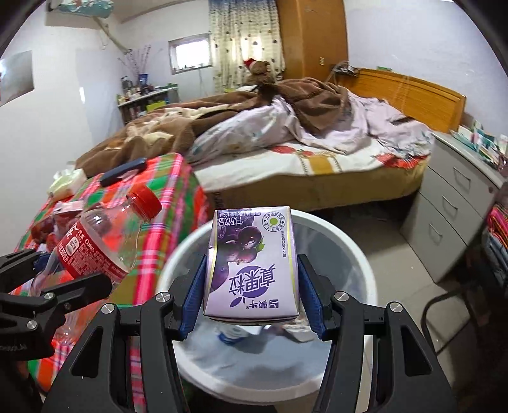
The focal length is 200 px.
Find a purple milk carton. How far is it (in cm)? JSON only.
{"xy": [252, 270], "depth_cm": 10.0}
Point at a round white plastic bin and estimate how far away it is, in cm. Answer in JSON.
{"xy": [359, 254], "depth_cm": 19.9}
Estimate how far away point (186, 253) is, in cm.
23.2
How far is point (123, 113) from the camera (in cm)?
188.3
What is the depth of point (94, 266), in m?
0.093
